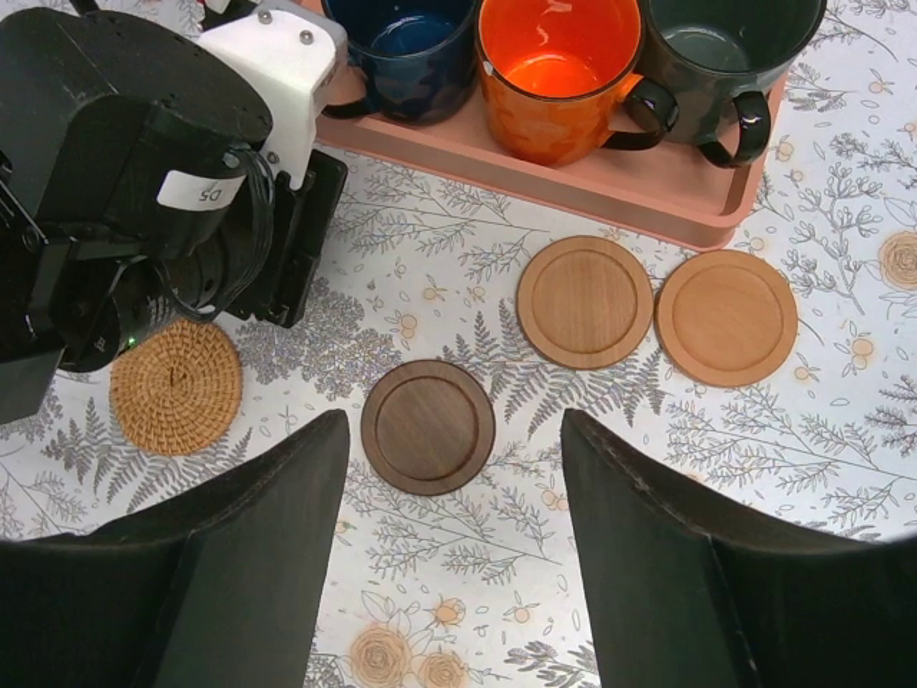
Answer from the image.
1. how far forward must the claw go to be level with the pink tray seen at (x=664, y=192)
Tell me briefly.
23.4 cm.
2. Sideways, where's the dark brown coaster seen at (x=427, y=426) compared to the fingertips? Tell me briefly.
2.0 cm to the left.
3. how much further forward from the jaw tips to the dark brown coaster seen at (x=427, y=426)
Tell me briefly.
About 12.0 cm.
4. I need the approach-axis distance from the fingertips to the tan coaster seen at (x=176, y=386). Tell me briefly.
Something like 15.1 cm.
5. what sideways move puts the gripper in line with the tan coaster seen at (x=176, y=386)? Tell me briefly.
Looks like 19.7 cm to the left.
